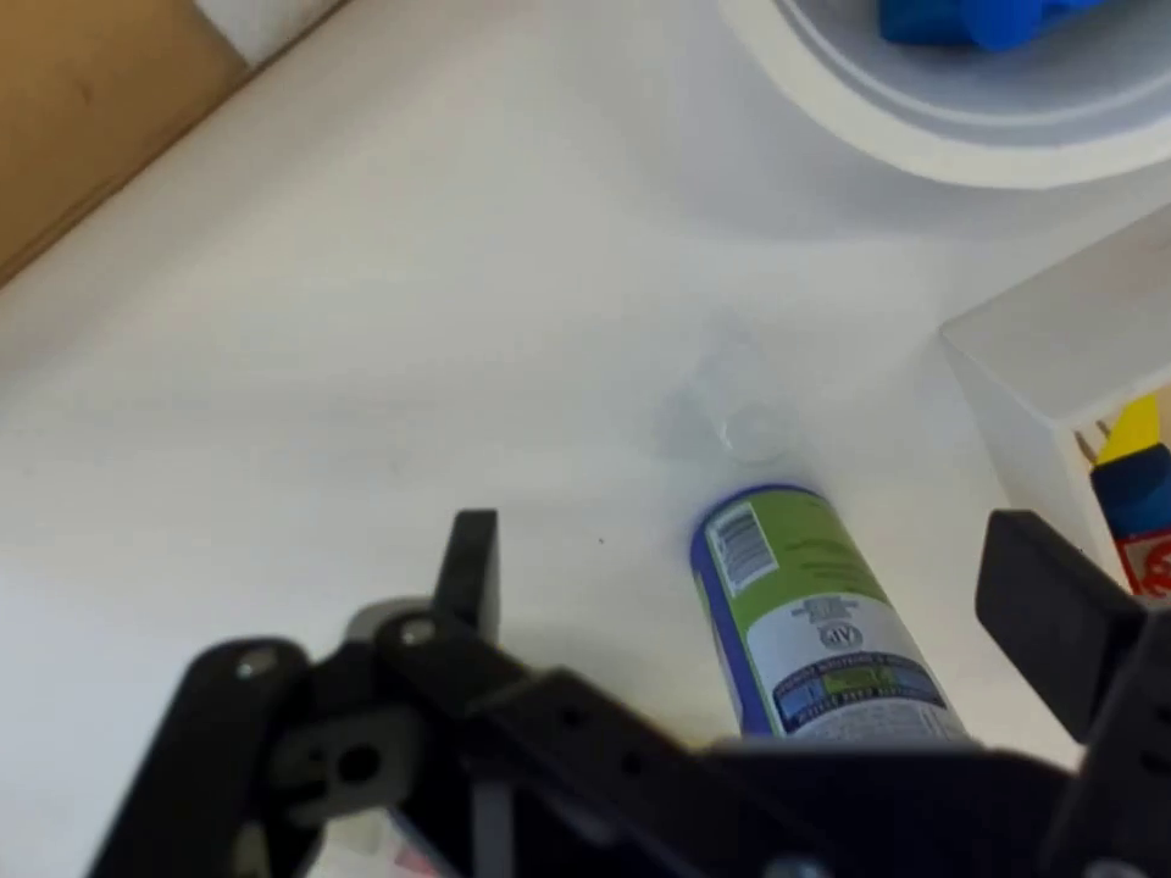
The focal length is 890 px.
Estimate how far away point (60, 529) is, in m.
0.28
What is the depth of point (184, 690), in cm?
10.3
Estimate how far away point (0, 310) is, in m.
0.24
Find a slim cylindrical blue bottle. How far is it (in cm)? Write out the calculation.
Location: (832, 611)
Edges: (728, 688), (886, 596)
Size in the image = √((886 − 728)² + (688 − 596)²) = 183 px
Physical size ≈ 4.9 cm
Distance from the camera = focal length × physical size ÷ size in the image = 890 × 4.9 ÷ 183 = 23.8 cm
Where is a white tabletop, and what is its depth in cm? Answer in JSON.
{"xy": [331, 367], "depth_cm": 25.7}
